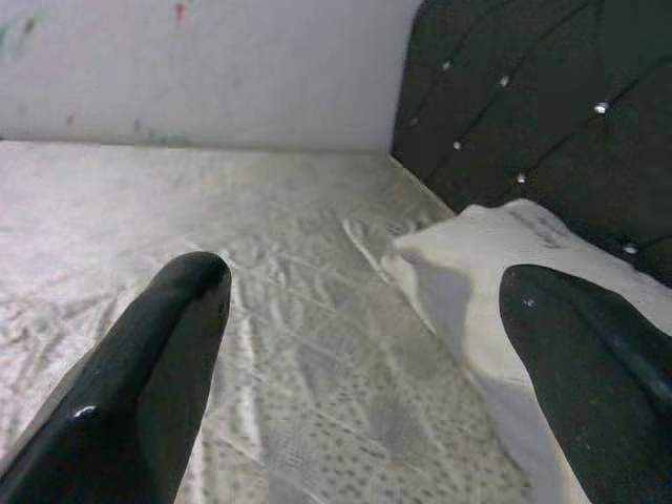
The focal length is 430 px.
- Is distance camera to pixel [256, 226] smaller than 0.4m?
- No.
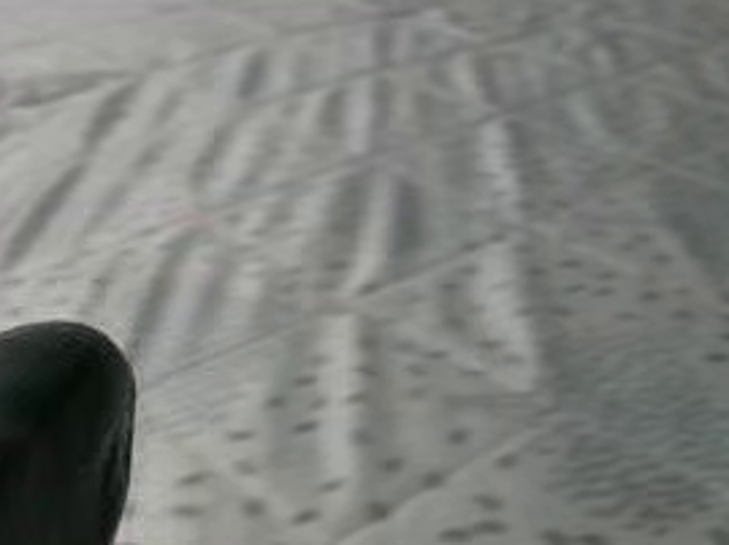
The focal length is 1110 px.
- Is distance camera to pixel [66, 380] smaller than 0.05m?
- No.
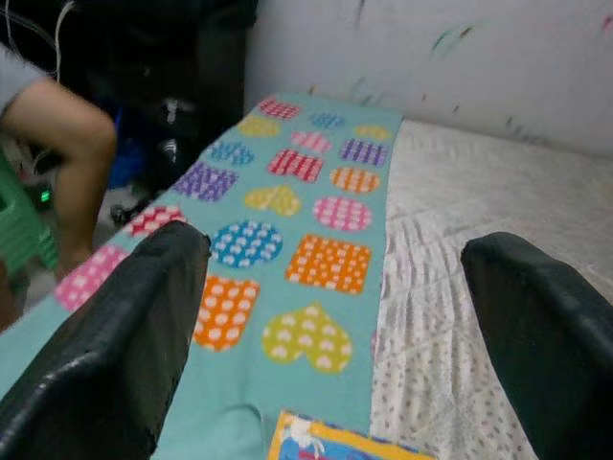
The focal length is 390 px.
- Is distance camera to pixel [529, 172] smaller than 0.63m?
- No.
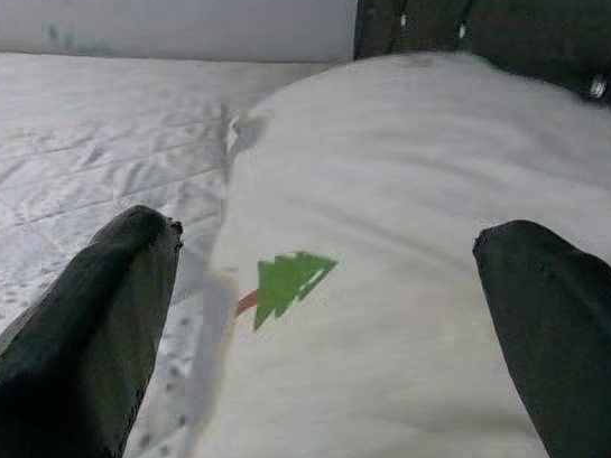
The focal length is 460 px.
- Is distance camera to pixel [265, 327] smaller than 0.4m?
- Yes.
